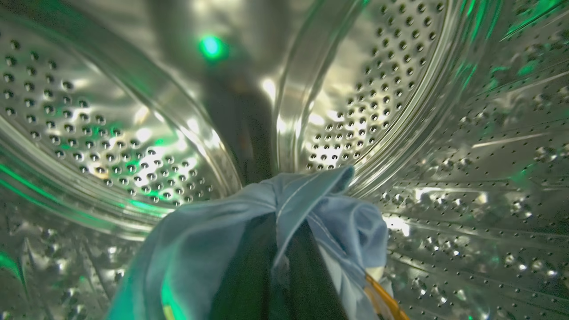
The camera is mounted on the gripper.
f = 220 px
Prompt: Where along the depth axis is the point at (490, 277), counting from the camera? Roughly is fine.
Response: 17 centimeters.

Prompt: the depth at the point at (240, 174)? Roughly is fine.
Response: 27 centimeters.

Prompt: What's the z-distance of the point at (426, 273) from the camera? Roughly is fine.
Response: 20 centimeters.

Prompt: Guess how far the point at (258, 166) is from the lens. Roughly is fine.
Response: 26 centimeters.

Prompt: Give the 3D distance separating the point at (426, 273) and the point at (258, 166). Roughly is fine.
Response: 20 centimeters.

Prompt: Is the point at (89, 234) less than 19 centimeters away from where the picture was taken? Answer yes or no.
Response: No.

